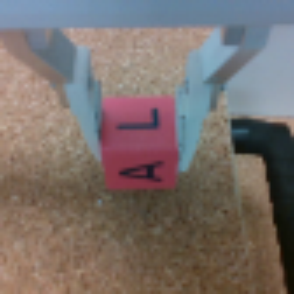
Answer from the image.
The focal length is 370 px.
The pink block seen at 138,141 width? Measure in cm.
3.5
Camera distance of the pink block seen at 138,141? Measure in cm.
17.4
